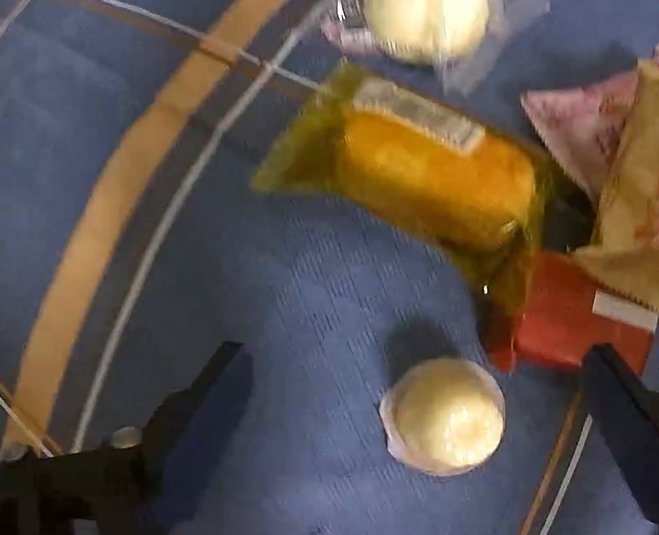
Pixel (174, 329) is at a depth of 17.5 cm.
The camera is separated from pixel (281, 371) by 17.0 cm.
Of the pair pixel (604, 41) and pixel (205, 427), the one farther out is pixel (604, 41).
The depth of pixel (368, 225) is 17.9 cm.
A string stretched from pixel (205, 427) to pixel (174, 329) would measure 9.8 cm.
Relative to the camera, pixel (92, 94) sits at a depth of 20.2 cm.
